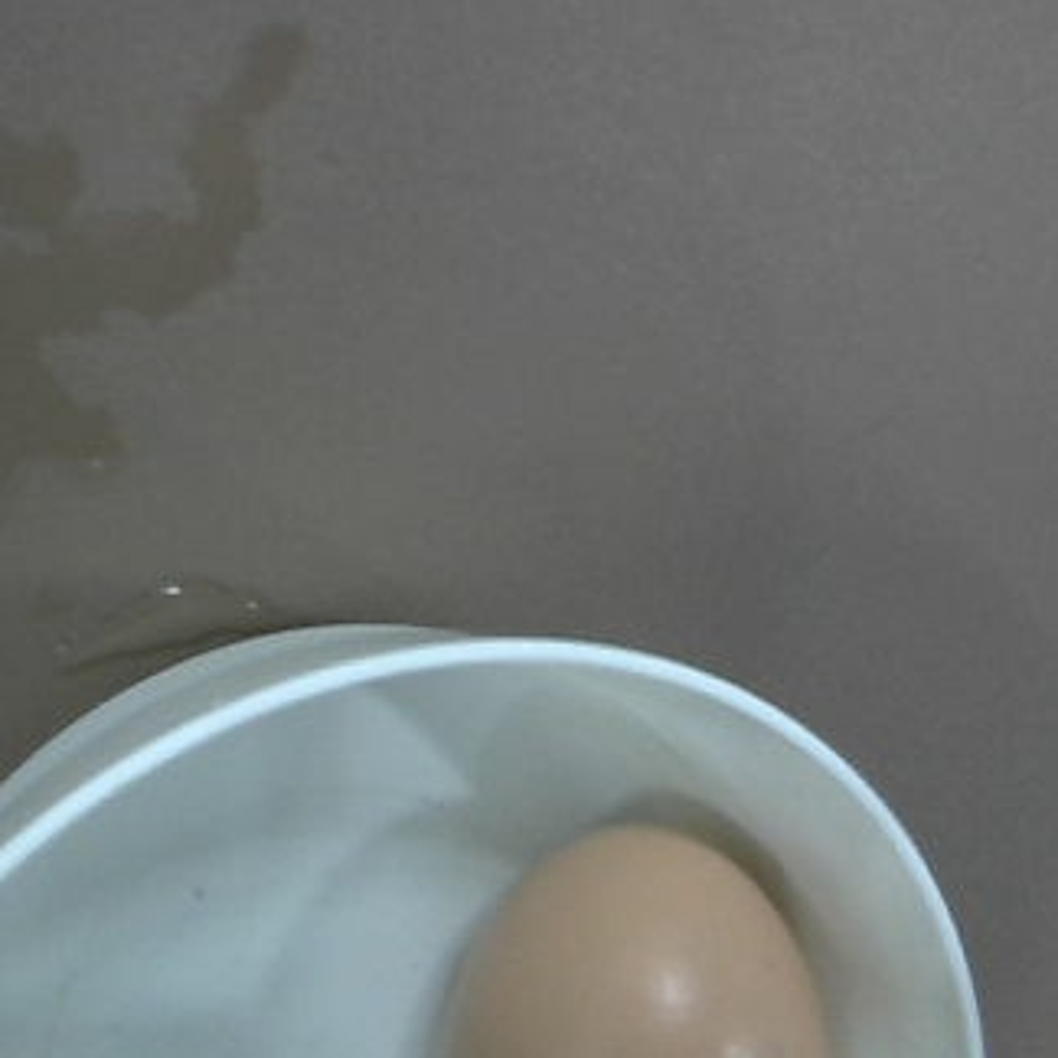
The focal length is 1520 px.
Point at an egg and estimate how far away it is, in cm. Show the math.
Position in the image: (635, 997)
Edges: (455, 986), (814, 986)
Size in pixels = 814 - 455 = 359 px
Actual size ≈ 3.9 cm
Distance = focal length · actual size / size in pixels = 1520 · 3.9 / 359 = 16.5 cm
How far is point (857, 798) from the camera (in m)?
0.150
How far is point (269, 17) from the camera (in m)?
0.165
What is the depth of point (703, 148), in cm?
18.7
